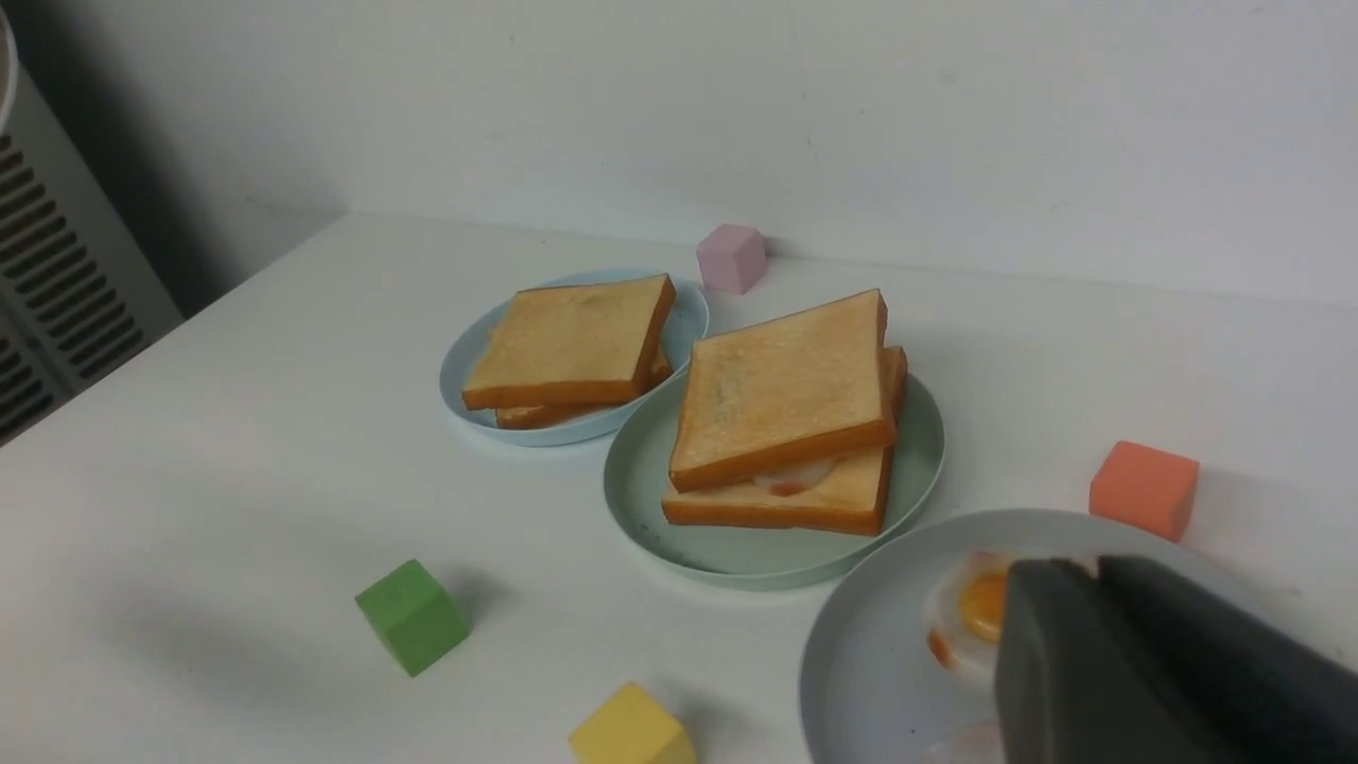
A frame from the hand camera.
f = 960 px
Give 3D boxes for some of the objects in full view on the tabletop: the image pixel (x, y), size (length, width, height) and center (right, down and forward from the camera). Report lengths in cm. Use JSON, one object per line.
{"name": "orange cube", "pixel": [1146, 488], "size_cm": [3.6, 3.4, 3.6], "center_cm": [20.7, 5.5, 42.6]}
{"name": "green cube", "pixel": [414, 617], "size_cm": [3.6, 3.4, 3.5], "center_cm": [-13.1, 11.9, 48.2]}

